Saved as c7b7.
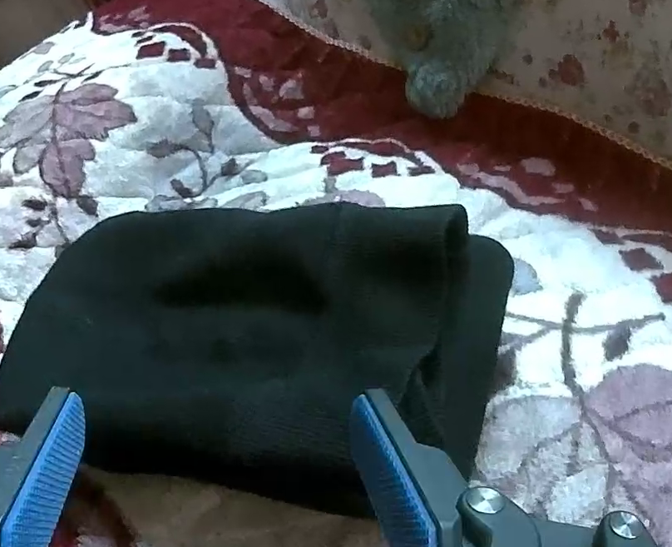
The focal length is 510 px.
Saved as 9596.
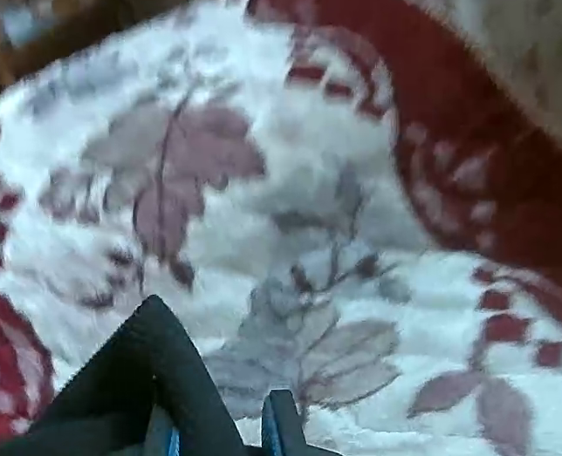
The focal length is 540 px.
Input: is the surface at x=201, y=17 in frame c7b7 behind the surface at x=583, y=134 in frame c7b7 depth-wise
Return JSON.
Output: {"answer": true}
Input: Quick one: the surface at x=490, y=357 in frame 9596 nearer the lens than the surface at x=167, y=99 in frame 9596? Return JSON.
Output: {"answer": true}
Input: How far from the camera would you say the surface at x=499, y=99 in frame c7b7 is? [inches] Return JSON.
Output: {"answer_in": 16.4}
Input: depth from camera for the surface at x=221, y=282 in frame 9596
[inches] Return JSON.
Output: {"answer_in": 14.6}
